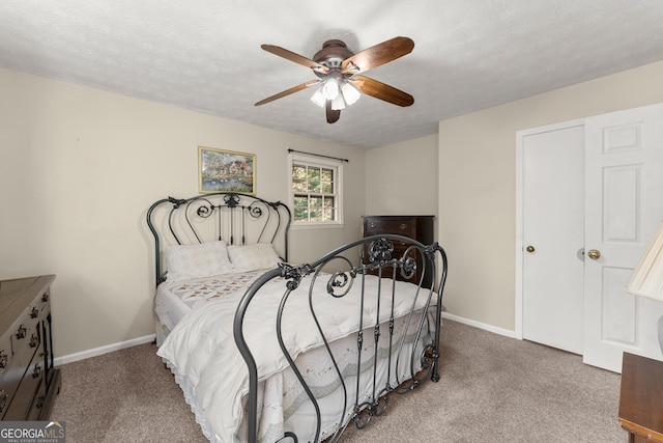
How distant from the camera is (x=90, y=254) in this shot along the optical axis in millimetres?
2623

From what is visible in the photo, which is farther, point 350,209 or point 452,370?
point 350,209

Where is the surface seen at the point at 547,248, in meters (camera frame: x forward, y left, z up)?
(2.80, -2.09, -0.26)

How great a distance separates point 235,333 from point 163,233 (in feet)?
7.83

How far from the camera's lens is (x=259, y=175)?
12.3 feet

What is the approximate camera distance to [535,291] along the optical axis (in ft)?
9.48

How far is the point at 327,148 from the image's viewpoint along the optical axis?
451 cm

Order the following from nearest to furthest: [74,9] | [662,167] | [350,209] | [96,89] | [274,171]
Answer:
[74,9], [662,167], [96,89], [274,171], [350,209]

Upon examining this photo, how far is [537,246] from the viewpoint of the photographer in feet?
9.39

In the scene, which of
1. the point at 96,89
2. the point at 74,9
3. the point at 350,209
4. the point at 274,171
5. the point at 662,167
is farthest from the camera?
the point at 350,209

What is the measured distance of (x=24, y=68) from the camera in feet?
7.44

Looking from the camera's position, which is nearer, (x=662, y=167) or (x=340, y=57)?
(x=340, y=57)

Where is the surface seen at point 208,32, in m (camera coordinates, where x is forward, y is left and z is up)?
(1.83, 0.78, 1.19)

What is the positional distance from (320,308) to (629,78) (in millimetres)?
3062

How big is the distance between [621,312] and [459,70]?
231 cm

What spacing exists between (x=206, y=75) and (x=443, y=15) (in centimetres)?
182

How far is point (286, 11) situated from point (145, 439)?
99.8 inches

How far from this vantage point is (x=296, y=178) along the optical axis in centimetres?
422

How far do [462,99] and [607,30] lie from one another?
1.16m

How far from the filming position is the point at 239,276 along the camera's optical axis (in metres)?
2.90

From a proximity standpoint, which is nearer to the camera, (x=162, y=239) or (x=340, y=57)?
(x=340, y=57)

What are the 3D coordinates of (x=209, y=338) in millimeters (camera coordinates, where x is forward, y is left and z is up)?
(1487, 625, -601)

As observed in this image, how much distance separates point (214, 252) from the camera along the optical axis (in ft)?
10.1
